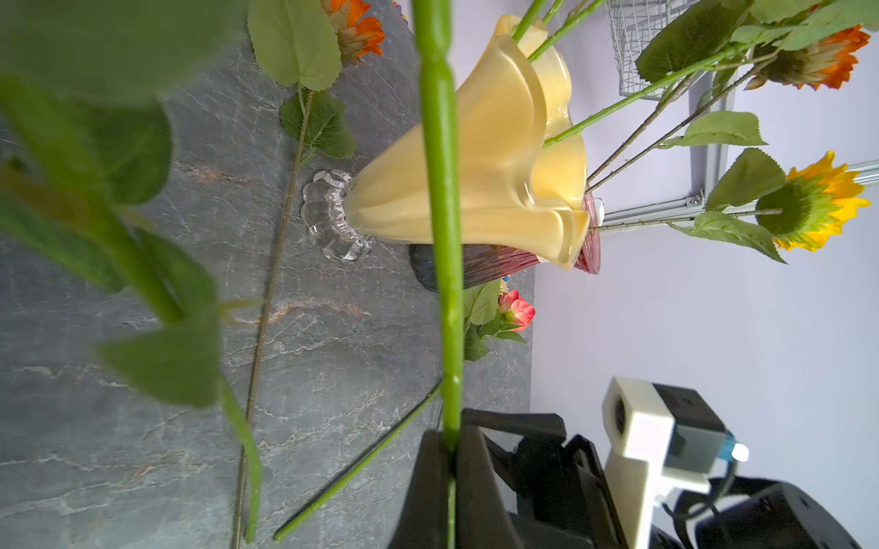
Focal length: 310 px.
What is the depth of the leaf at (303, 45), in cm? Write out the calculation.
Actual span ≈ 7.0 cm
Edge pixels: (253, 45), (338, 45)
Apparent span = 338 − 253 = 85 px
Depth = focal length × actual span ÷ apparent span = 310 × 7.0 ÷ 85 = 25.5 cm
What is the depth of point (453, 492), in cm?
7.0
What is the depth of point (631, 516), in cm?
16.9
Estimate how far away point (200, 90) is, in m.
0.233
